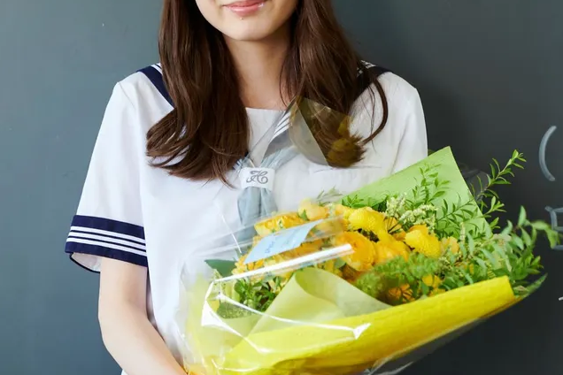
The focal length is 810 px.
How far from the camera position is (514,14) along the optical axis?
172cm

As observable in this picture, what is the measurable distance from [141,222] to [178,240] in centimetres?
9

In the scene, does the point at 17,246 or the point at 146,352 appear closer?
the point at 146,352

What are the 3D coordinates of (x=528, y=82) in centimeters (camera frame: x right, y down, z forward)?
(52, -22, 174)

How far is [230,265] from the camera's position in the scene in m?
1.08

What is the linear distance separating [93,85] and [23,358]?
23.4 inches

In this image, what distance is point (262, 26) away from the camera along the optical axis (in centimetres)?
138

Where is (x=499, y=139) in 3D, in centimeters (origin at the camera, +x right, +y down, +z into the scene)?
(46, -10, 175)

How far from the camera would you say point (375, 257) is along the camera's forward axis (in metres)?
1.01

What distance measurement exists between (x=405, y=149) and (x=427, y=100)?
328 mm

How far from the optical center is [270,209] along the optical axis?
1.29 meters

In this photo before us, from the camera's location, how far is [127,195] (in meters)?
1.39

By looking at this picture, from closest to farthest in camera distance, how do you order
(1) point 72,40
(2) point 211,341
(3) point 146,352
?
(2) point 211,341
(3) point 146,352
(1) point 72,40

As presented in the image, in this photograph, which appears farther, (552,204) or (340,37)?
(552,204)

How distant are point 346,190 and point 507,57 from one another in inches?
23.6

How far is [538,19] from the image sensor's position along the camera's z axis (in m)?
1.73

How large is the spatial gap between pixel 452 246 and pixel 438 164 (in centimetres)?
15

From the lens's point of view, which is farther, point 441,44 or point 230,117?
point 441,44

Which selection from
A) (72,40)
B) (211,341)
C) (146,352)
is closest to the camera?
(211,341)

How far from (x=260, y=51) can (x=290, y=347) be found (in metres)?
0.70

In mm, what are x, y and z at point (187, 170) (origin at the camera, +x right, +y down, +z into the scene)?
(-159, -29, 1352)

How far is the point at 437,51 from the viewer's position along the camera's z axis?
172 centimetres

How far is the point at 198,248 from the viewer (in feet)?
3.70
